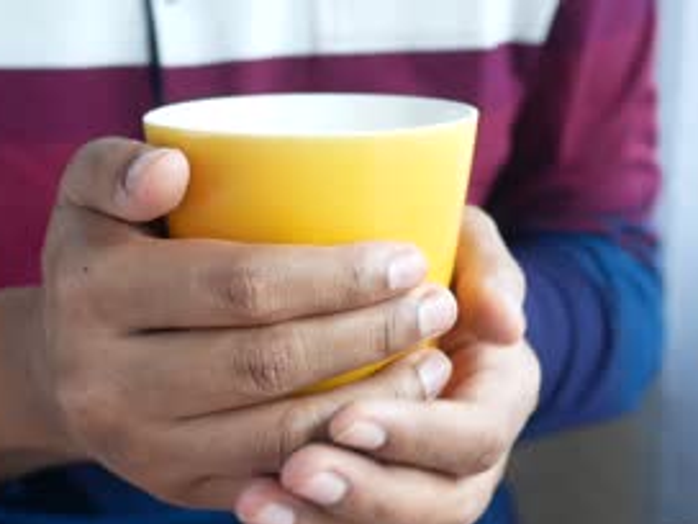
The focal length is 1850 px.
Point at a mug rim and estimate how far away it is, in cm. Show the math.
Position in the image: (332, 101)
Edge pixels: (142, 116), (478, 114)
Size in pixels = √((478 - 142)² + (116 - 114)²) = 336 px
True size ≈ 9.6 cm
Distance = focal length × true size / size in pixels = 1850 × 9.6 / 336 = 52.9 cm
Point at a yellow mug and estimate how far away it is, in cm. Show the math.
Position in the image: (324, 170)
Edge pixels: (147, 139), (465, 183)
Size in pixels = √((465 - 147)² + (183 - 139)²) = 321 px
True size ≈ 8.1 cm
Distance = focal length × true size / size in pixels = 1850 × 8.1 / 321 = 46.7 cm
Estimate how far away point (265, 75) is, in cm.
70.5
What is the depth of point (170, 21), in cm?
67.4
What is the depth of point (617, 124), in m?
0.779
